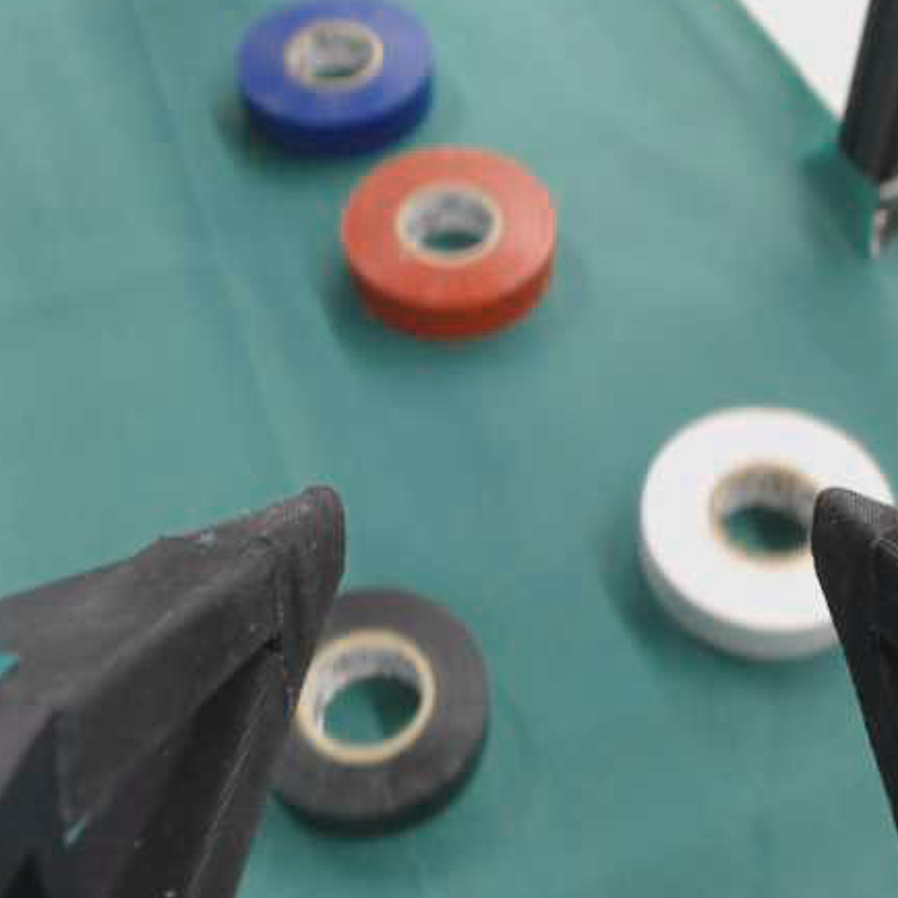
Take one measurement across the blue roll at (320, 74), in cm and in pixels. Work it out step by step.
Real span ≈ 7.5 cm
Edges: (238, 74), (431, 74)
Apparent span = 431 - 238 = 193 px
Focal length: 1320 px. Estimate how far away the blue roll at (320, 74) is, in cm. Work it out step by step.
Distance from the camera = focal length * real span / apparent span = 1320 * 7.5 / 193 = 51.3 cm
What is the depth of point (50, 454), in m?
0.430
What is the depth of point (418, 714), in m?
0.363
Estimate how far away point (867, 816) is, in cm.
36.6
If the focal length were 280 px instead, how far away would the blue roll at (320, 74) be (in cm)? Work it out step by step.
Distance from the camera = focal length * real span / apparent span = 280 * 7.5 / 193 = 10.9 cm
